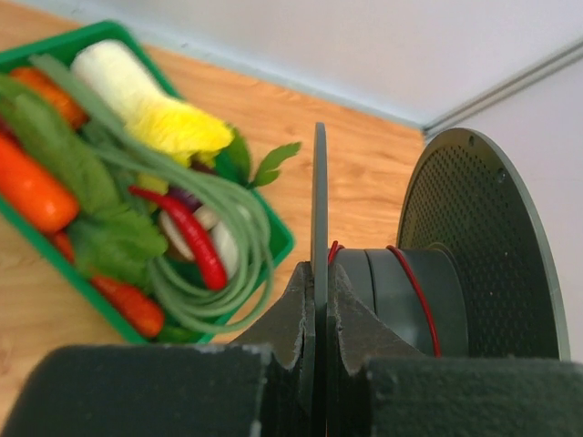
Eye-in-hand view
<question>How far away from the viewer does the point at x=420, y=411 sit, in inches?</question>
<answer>Its depth is about 1.2 in.</answer>
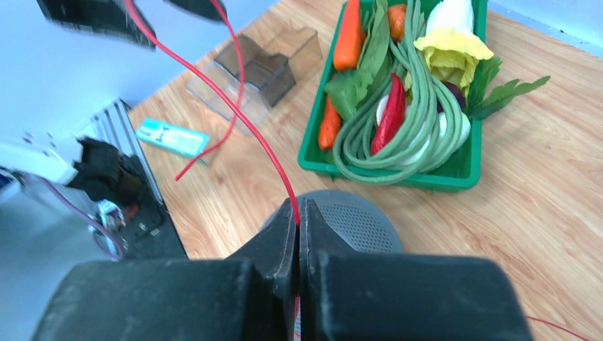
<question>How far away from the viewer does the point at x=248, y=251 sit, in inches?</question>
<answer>Its depth is about 3.3 in.</answer>
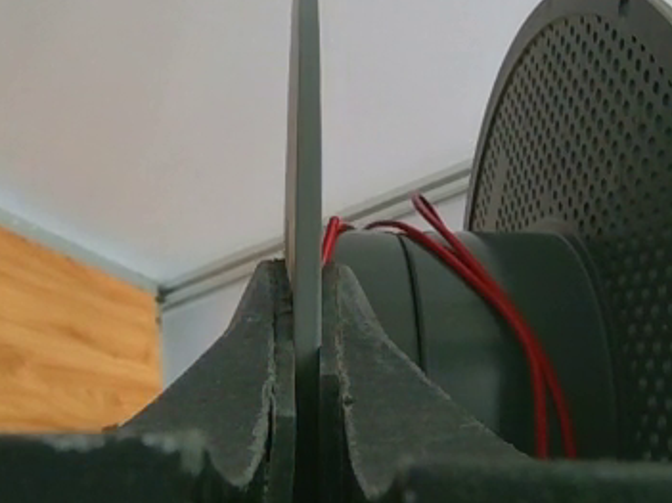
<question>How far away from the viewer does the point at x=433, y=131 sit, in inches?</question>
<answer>Its depth is about 36.0 in.</answer>
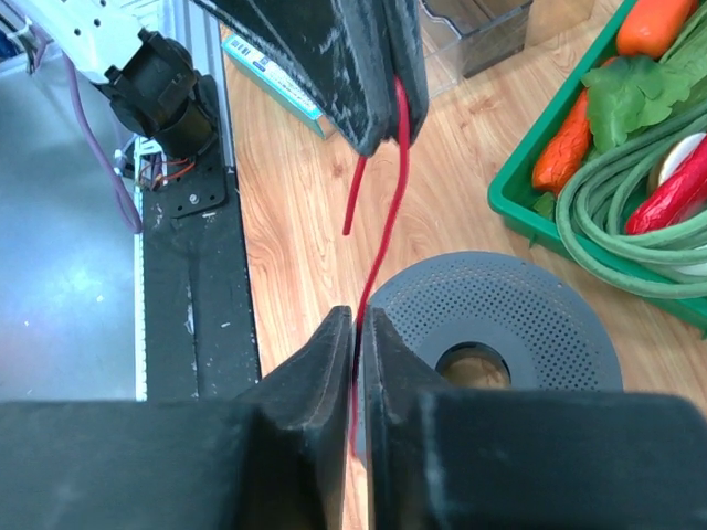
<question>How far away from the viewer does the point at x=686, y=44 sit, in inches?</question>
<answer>Its depth is about 15.5 in.</answer>
